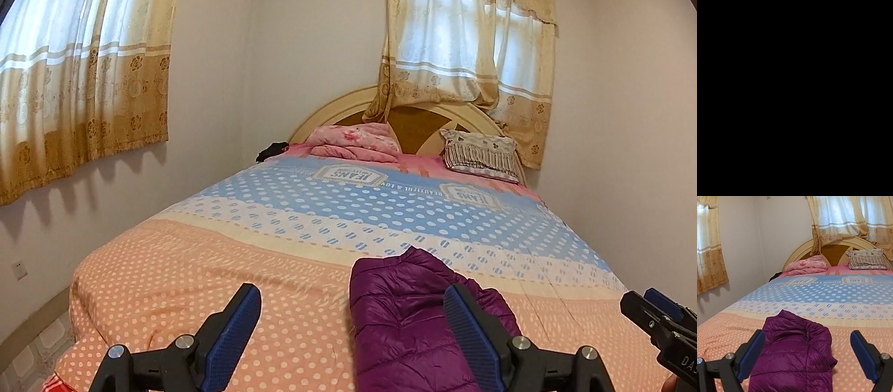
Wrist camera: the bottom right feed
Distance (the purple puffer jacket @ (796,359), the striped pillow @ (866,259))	1.6 m.
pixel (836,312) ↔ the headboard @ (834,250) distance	1.5 m.
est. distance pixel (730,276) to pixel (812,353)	1.9 m.
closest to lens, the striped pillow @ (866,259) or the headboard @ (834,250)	The striped pillow.
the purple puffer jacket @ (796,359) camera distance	0.3 m.
